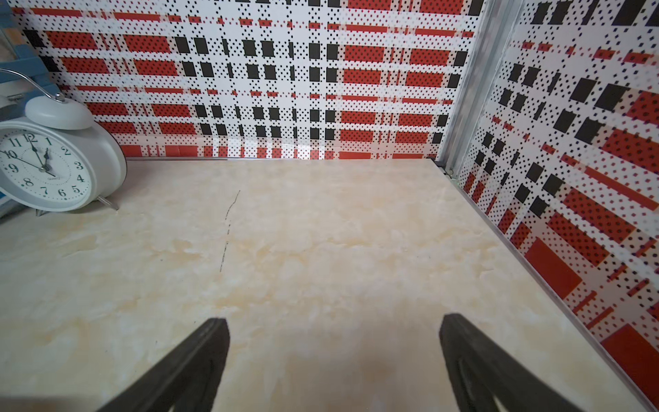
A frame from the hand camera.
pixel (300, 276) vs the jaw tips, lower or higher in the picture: higher
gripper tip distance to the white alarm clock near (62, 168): 38 cm
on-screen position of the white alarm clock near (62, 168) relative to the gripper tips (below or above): above
